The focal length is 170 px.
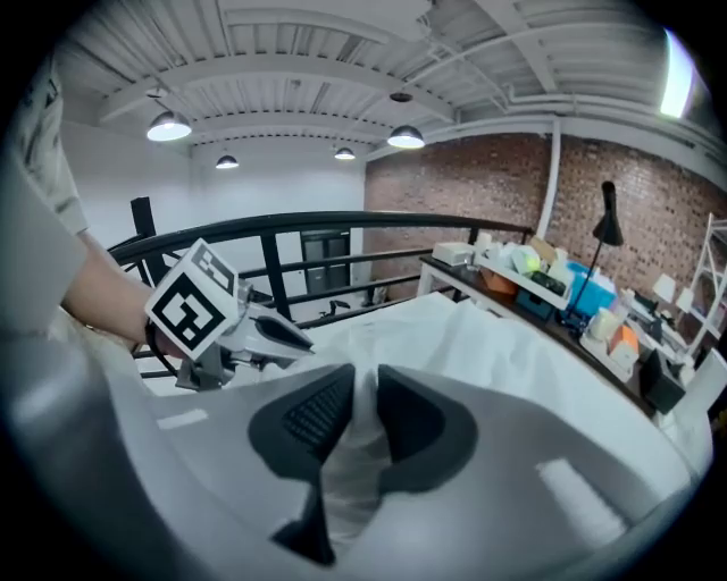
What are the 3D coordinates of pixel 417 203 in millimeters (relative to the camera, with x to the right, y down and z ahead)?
(1214, -1870, 3733)

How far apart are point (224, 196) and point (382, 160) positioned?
4.905m

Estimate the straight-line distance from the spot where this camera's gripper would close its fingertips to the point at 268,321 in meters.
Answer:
0.156

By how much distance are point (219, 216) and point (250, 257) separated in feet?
5.333

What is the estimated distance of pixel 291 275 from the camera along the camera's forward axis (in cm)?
584.1

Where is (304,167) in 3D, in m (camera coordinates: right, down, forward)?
(-1.911, -3.635, 4.611)

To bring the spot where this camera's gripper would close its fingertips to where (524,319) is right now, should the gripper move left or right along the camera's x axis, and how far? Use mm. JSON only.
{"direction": "right", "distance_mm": 563}

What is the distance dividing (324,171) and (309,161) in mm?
580

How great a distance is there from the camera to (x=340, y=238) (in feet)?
21.232

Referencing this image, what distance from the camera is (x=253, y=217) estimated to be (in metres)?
0.563

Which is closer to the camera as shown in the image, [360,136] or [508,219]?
[508,219]

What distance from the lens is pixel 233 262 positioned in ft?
14.631

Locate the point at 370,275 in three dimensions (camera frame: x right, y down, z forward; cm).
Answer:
(19.3, -30.1, 655.6)

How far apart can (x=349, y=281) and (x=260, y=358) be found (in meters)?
7.091

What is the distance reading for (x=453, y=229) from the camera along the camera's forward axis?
2.975 meters

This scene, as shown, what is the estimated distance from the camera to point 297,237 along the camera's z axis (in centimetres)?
559.4

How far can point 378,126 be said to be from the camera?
3.401 meters

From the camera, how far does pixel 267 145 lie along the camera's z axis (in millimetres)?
3798

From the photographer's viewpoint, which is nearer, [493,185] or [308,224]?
[308,224]

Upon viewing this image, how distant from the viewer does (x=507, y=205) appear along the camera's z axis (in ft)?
6.569

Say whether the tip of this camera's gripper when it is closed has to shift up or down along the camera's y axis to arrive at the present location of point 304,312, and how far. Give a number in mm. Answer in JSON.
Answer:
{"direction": "down", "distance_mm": 828}

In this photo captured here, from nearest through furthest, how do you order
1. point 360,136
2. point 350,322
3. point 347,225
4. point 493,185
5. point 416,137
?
1. point 350,322
2. point 347,225
3. point 416,137
4. point 493,185
5. point 360,136

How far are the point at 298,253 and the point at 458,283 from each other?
19.456ft

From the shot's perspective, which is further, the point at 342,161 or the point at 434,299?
the point at 342,161

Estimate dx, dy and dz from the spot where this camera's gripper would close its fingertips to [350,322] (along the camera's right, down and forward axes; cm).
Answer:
(-3.1, 4.6, 31.0)

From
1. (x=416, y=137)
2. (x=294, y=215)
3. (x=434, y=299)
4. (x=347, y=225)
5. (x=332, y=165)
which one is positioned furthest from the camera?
(x=332, y=165)

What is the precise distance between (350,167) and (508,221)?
518.1 centimetres
